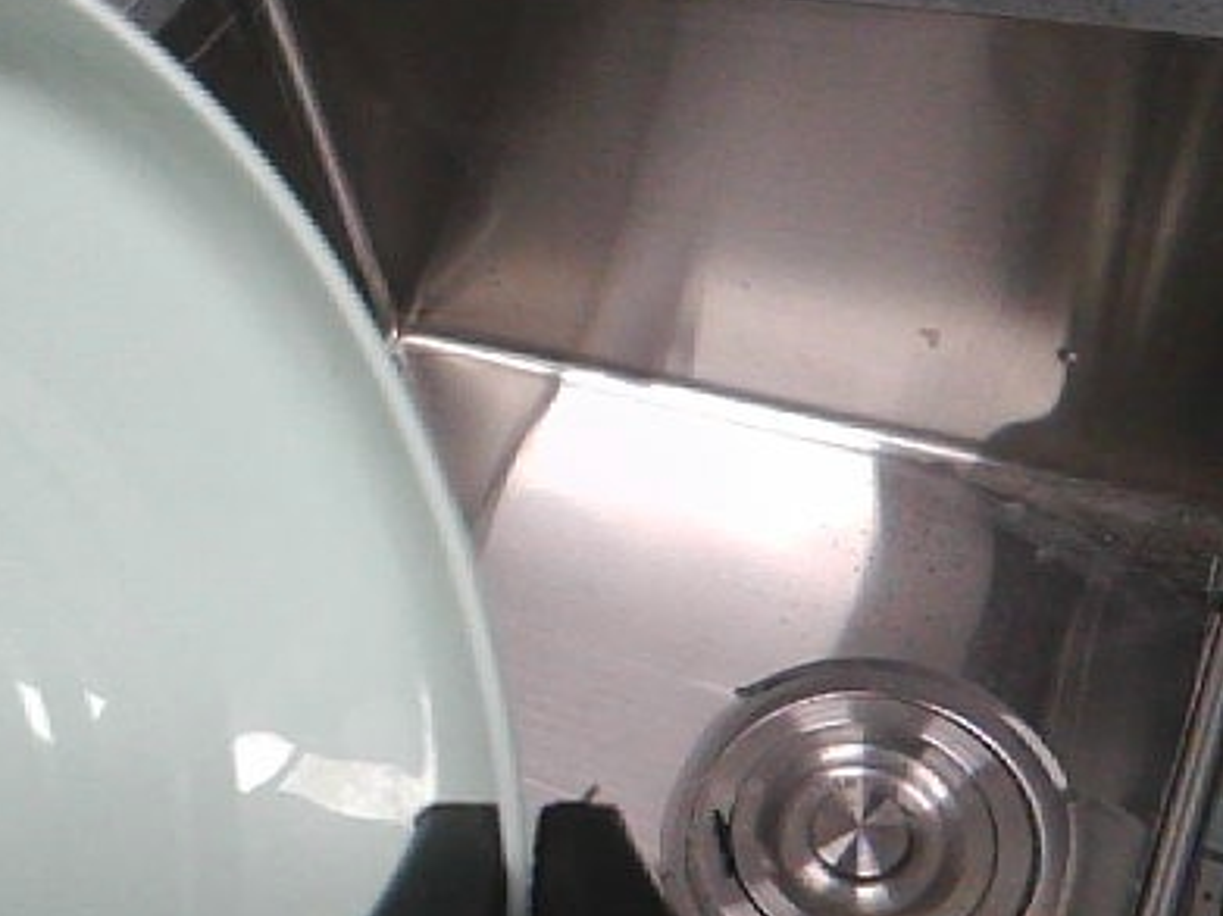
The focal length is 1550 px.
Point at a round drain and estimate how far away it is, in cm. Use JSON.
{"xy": [871, 820], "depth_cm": 55.3}
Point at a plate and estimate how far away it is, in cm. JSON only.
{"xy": [7, 654], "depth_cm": 16.1}
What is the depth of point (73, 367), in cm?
16.6
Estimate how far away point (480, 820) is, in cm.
11.3
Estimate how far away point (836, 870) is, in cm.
54.7
